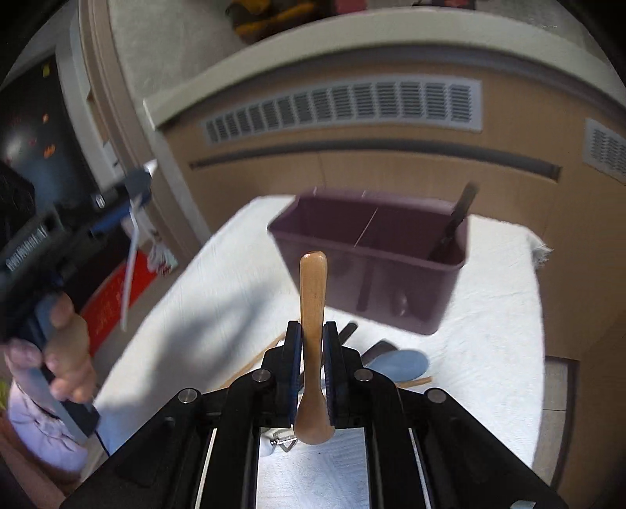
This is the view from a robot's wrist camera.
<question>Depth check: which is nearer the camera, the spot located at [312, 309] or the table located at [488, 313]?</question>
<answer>the spot located at [312, 309]</answer>
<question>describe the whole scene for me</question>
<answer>a black two-finger gripper is holding a wooden utensil upright over a table covered with a white cloth. a dark purple divided bin with a dark handle sticking out of it sits on the cloth, and more utensils lie behind the gripper. on the left a hand is holding another dark device, and there's a tan panel with vents in the background.</answer>
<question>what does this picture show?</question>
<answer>a gripper holding a wooden utensil above a white-covered table with a purple divided bin and some other utensils on it.</answer>
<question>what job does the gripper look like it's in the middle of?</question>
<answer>it seems to be picking up utensils, maybe to sort them into the container on the table.</answer>
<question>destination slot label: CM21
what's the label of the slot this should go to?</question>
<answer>it's CM21</answer>
